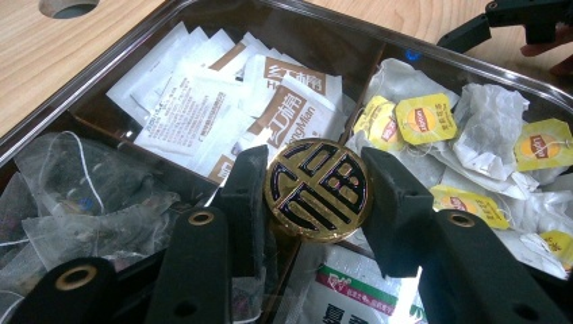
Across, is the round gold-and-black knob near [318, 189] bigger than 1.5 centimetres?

Yep

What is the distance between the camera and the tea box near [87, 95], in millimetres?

Approximately 143 millimetres.

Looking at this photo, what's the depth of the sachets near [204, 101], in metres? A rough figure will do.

0.17 metres from the camera.

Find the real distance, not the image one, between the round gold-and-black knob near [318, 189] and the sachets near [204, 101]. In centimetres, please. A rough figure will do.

Somewhere around 11 centimetres.

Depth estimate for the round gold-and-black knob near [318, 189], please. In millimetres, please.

87 millimetres or so.

